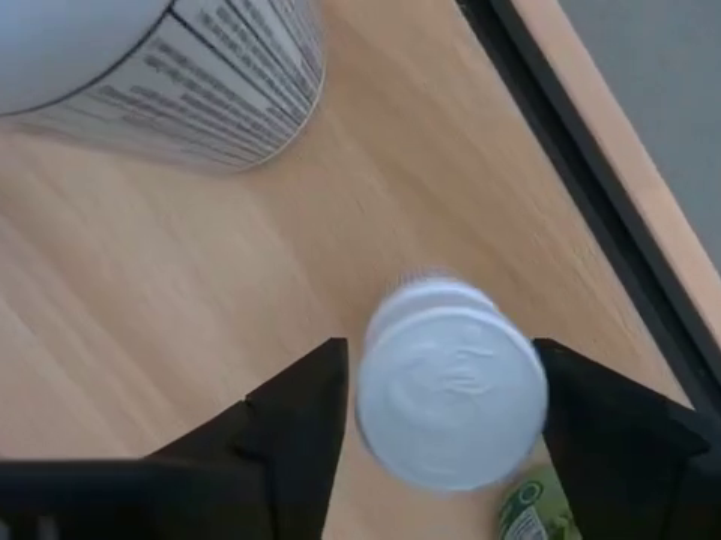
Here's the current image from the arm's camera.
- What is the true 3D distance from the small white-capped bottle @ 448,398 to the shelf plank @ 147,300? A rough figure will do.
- Straight-line distance, the small white-capped bottle @ 448,398 to the shelf plank @ 147,300: 11 cm.
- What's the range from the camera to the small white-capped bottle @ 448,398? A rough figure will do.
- The distance from the camera to the small white-capped bottle @ 448,398 comes out to 9 cm.
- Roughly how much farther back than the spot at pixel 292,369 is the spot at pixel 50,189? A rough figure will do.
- With the spot at pixel 292,369 set to zero depth, the spot at pixel 50,189 sits at 7 cm.
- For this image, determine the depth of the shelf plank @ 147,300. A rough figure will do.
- Along the camera's viewing axis, the shelf plank @ 147,300 is 16 cm out.
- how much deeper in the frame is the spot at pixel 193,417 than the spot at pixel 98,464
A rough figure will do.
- The extra depth of the spot at pixel 193,417 over the spot at pixel 98,464 is 12 cm.
